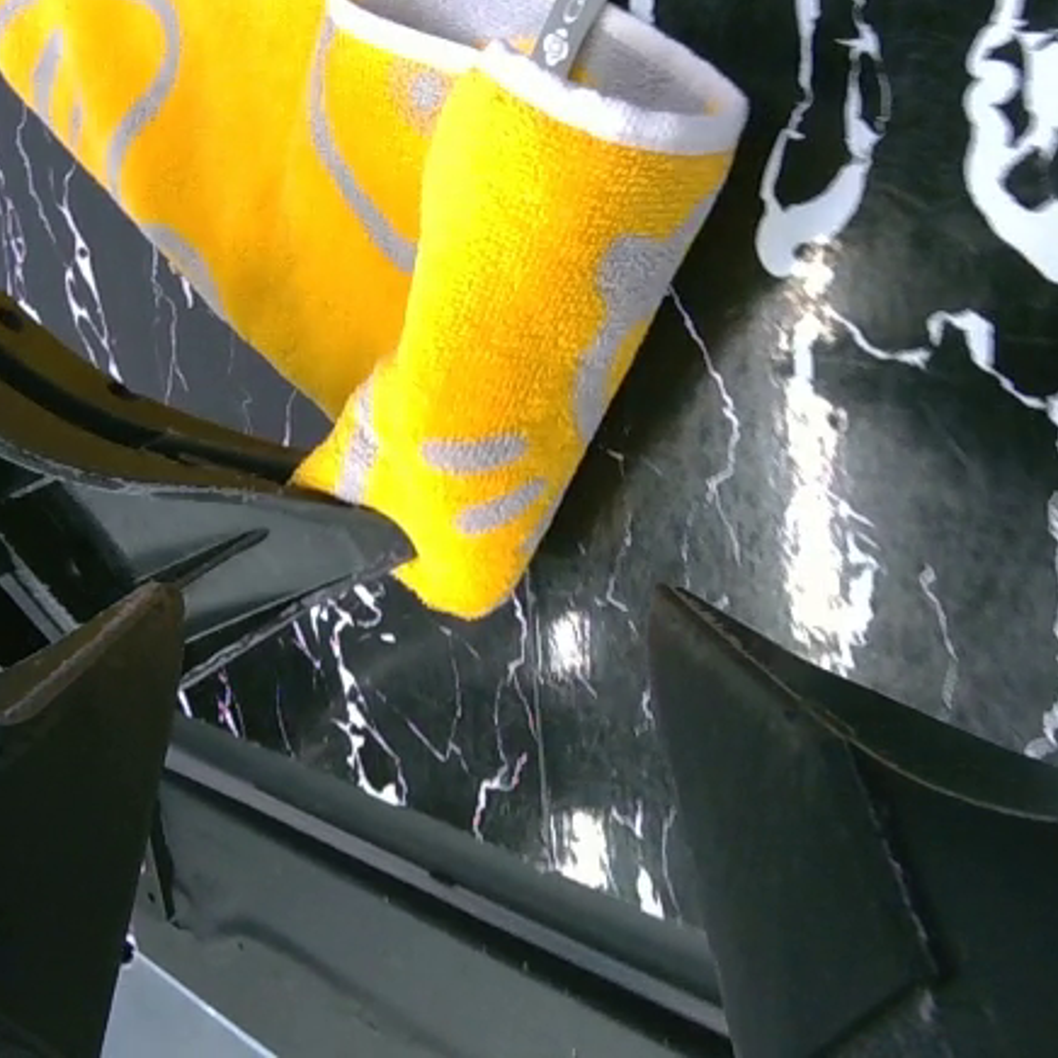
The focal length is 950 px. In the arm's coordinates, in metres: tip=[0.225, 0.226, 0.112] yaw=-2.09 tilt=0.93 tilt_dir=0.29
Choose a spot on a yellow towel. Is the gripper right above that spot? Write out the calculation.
Yellow towel: at (447, 231)
Going straight down, the gripper lands at: (714, 480)
Error right in the image: about -0.032 m
Error up in the image: about 0.056 m
Image right, in the arm's axes = (cos(yaw), sin(yaw)) = (cos(-2.09), sin(-2.09)) = (-0.496, -0.868)
Image up, in the arm's axes = (-sin(yaw), cos(yaw)) = (0.868, -0.496)
Move = error right * image right + error up * image up = -0.032 * (-0.496, -0.868) + 0.056 * (0.868, -0.496) = (0.064, 0.000) m
Target = tip + move = (0.225, 0.226) + (0.064, 0.000) = (0.289, 0.226) m
Length of the move = sqrt(0.064^2 + 0.000^2) = 0.064 m
Lined up (within 0.02 m)? 0.064 >= 0.02, so no
